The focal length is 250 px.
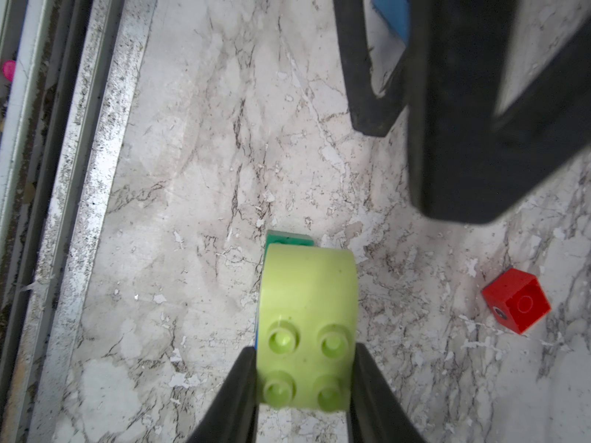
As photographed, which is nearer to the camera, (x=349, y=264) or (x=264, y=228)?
(x=349, y=264)

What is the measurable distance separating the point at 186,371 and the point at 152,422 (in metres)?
0.044

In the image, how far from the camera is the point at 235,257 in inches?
7.00

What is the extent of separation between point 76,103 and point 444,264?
29.2 cm

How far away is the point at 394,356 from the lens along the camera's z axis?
203 millimetres

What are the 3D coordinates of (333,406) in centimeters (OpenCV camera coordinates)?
(1.0, 4.7, 6.7)

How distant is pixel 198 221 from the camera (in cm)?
17.2

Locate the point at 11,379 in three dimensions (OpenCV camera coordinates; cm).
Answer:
(-21.2, 11.0, 18.6)

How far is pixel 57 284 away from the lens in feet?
0.610

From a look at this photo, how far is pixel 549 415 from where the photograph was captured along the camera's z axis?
0.231m

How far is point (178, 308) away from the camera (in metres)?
0.177

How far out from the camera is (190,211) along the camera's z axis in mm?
170

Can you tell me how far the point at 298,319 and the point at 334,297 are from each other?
13 millimetres

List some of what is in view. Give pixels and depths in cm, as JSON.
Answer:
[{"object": "lime brick", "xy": [308, 299], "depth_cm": 7.6}]

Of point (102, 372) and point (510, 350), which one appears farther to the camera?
point (510, 350)

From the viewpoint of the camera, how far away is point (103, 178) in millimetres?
177

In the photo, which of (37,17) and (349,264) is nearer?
(349,264)

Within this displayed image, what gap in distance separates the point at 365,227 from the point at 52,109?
231mm
